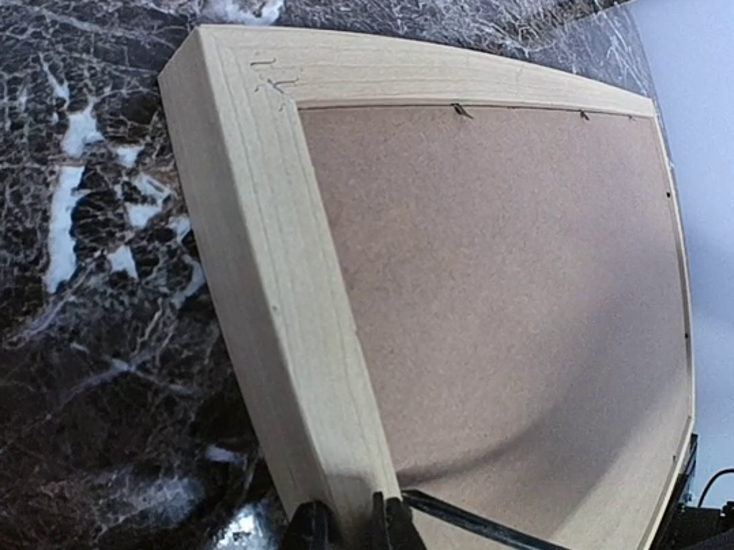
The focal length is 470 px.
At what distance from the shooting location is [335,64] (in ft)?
0.341

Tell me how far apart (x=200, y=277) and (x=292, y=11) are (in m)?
0.084

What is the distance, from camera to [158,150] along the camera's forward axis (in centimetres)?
9.4

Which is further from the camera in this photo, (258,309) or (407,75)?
(407,75)

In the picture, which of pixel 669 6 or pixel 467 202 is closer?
pixel 467 202

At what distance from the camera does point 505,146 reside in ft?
0.545

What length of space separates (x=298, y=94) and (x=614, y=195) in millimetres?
223

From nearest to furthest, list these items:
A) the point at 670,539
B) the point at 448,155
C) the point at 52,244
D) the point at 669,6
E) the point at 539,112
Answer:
the point at 52,244, the point at 448,155, the point at 539,112, the point at 670,539, the point at 669,6

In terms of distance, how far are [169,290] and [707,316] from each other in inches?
29.58

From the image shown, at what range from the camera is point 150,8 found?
0.304ft

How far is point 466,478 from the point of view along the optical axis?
0.136 metres

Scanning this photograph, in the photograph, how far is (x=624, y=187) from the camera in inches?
10.48

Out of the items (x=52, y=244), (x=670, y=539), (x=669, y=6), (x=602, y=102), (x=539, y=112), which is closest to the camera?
(x=52, y=244)

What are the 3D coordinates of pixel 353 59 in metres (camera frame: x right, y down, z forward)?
(-0.003, -0.054, 0.109)

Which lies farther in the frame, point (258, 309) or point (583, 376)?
point (583, 376)

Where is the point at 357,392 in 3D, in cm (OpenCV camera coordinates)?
(-0.2, 2.4, 9.5)

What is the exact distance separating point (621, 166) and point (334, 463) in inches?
10.63

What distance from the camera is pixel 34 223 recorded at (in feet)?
0.245

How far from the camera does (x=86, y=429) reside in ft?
0.257

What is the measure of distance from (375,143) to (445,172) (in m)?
0.030

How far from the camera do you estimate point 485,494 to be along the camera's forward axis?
14.3 centimetres

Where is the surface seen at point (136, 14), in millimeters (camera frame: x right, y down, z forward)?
(-54, -63, 90)

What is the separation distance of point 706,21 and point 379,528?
82.0cm
